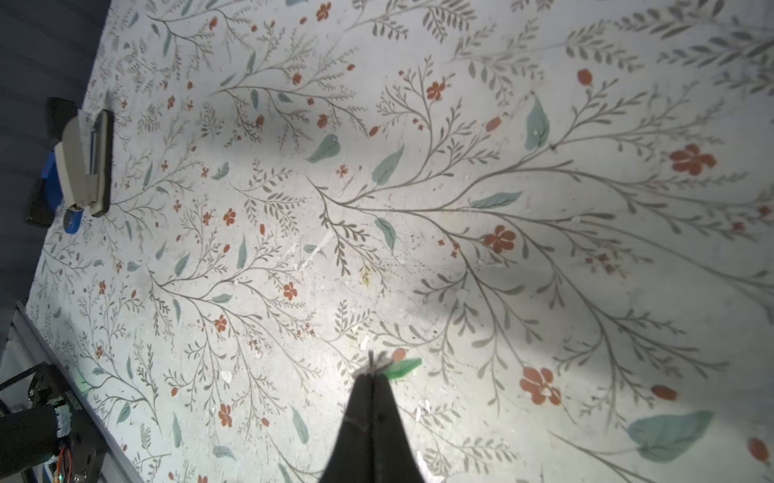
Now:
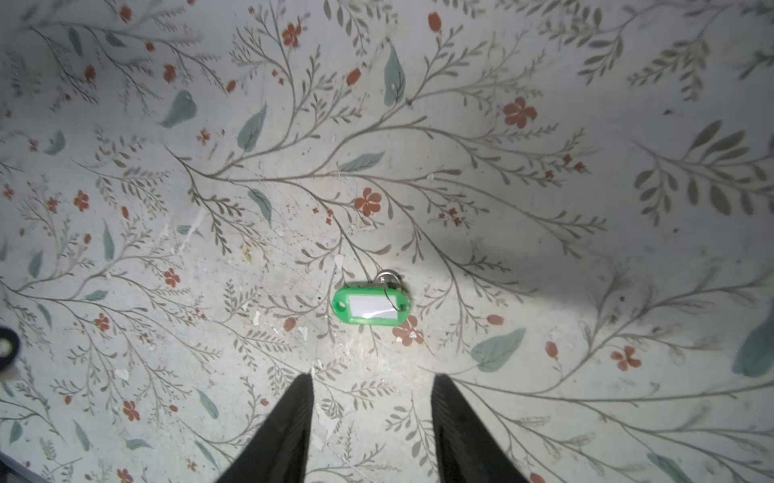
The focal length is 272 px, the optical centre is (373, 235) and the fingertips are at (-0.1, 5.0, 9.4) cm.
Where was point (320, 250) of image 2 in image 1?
[442, 283]
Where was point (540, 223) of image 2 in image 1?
[728, 281]
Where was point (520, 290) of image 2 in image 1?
[701, 360]
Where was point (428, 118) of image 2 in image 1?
[575, 162]
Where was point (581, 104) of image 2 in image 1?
out of view
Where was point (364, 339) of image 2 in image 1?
[484, 387]
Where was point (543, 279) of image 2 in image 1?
[737, 351]
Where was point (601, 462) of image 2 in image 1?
out of view
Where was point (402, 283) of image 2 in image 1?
[535, 329]
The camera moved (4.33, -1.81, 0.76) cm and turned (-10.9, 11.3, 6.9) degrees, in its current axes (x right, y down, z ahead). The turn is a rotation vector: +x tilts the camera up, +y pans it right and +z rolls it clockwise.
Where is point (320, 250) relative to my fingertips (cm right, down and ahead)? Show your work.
Match in image 1: (442, 283)
Lens distortion: small
Corrected for the turn = (442, 283) rotated by (10.9, -11.3, -6.9) degrees = (388, 225)
Parallax in x = 388 - 320 = 68 px
Pixels from centre = 388 - 373 = 15 px
Depth = (focal length · move right - pixels from centre · move ahead) / parallax = (272 · 4.33 - 15 · 0.76) / 68 = (1177.76 - 11.4) / 68 = 1166.36 / 68 = 17.2 cm
Right of the camera = (x - centre x) · depth / focal length = (320 - 373) · 17.2 / 272 = -3.4 cm
Down from the camera = (y - centre y) · depth / focal length = (250 - 235) · 17.2 / 272 = 0.9 cm
From the fingertips = (right, down, depth) - fingertips = (-3.4, 0.9, 17.2) - (-0.1, 5.0, 9.4) = (-3.3, -4.1, 7.8) cm
If I closed now, would that point be between the fingertips? no
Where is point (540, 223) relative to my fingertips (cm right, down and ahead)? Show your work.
Match in image 1: (728, 281)
Lens distortion: small
Corrected for the turn = (728, 281) rotated by (10.9, -11.3, -6.9) degrees = (611, 193)
Parallax in x = 611 - 540 = 71 px
Pixels from centre = 611 - 373 = 238 px
Depth = (focal length · move right - pixels from centre · move ahead) / parallax = (272 · 4.33 - 238 · 0.76) / 71 = (1177.76 - 180.88) / 71 = 996.88 / 71 = 14.0 cm
Right of the camera = (x - centre x) · depth / focal length = (540 - 373) · 14.0 / 272 = 8.6 cm
Down from the camera = (y - centre y) · depth / focal length = (223 - 235) · 14.0 / 272 = -0.6 cm
From the fingertips = (right, down, depth) - fingertips = (8.6, -0.6, 14.0) - (-0.1, 5.0, 9.4) = (8.7, -5.6, 4.6) cm
If I closed now, would that point be between the fingertips? no
